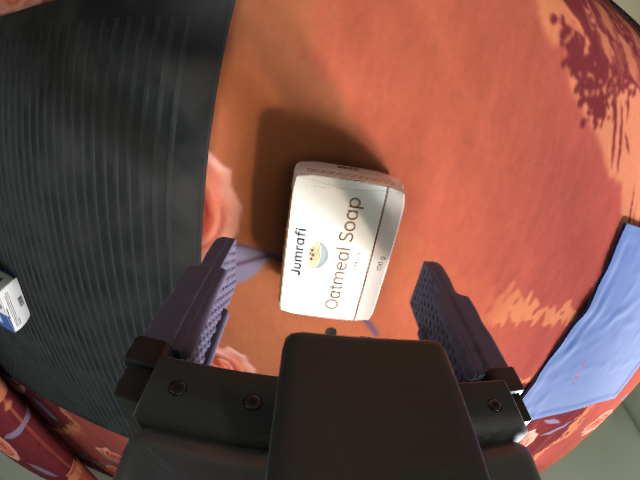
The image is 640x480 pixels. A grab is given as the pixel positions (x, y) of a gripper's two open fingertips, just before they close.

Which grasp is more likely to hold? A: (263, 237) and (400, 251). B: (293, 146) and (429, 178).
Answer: A

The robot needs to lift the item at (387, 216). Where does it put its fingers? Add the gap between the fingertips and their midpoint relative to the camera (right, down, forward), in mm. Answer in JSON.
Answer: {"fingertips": [[269, 228], [396, 246]], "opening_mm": 82, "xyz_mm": [9, -1, 195]}

